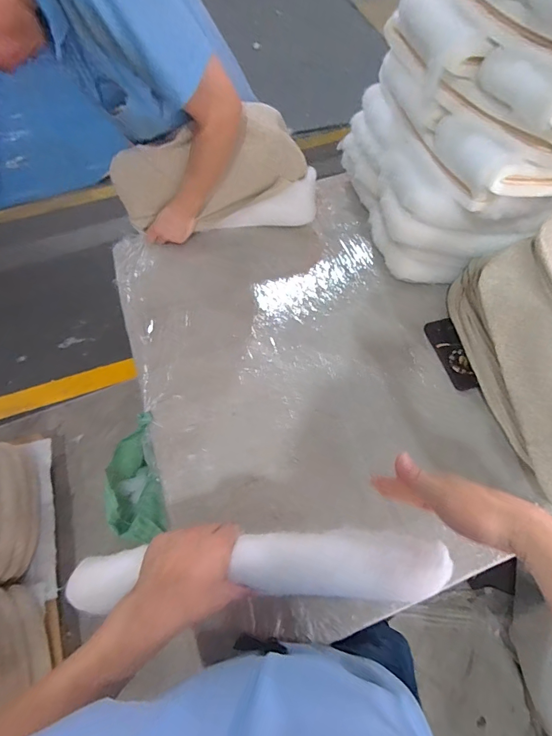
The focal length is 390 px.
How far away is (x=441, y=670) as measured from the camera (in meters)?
1.11

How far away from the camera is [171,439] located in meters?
0.75

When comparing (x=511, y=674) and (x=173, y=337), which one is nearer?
(x=173, y=337)

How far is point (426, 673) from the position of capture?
1.12m

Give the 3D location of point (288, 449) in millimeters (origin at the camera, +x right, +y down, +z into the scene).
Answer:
(23, 153, 724)

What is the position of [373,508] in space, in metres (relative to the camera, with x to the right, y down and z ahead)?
(0.164, 0.239, 0.646)

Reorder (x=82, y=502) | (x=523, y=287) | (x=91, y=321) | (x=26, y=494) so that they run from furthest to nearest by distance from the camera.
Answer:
(x=91, y=321)
(x=82, y=502)
(x=26, y=494)
(x=523, y=287)

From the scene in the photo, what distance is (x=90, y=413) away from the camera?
66.28 inches

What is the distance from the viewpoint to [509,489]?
2.169 feet

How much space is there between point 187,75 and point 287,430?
62.5 cm

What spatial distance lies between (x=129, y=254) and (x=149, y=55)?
490 millimetres

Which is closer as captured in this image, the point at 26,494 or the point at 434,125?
the point at 434,125

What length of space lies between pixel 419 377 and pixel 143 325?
0.61 m

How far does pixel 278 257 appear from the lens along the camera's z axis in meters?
0.98

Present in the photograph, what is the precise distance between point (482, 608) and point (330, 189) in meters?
1.32

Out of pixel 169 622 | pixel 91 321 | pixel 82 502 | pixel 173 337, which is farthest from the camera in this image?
pixel 91 321

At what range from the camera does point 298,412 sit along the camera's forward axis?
75.3 centimetres

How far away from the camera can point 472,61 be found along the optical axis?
618 mm

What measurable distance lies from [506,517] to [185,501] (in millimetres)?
509

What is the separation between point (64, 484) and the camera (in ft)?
4.92

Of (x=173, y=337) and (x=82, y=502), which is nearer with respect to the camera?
(x=173, y=337)

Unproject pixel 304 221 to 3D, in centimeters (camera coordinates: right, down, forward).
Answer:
(7.0, -36.3, 98.0)

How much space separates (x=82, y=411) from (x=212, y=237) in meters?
1.09
